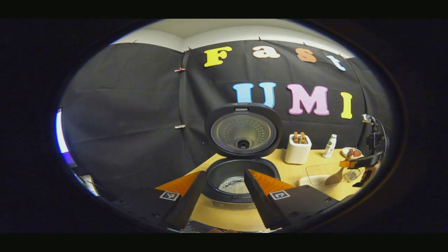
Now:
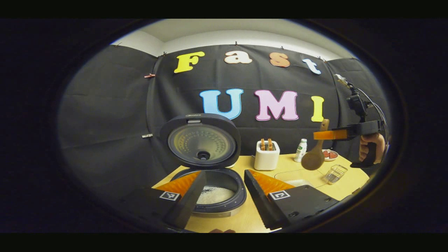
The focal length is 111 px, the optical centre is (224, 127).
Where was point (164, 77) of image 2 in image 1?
[195, 70]
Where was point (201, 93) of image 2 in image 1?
[234, 86]
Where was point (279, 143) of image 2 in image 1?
[310, 137]
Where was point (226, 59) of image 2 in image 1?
[254, 54]
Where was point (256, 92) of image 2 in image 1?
[288, 86]
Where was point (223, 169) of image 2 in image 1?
[259, 160]
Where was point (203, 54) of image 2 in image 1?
[231, 48]
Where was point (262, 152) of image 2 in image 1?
[295, 144]
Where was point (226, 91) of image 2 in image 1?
[259, 84]
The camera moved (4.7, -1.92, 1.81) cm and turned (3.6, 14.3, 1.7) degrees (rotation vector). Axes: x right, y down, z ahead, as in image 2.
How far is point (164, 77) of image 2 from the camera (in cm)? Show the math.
Match in image 1: (195, 70)
Lens distortion: too large to triangulate
Depth ≈ 86.9 cm
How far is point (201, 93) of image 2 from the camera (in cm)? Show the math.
Match in image 1: (234, 86)
Lens distortion: too large to triangulate
Depth ≈ 86.7 cm
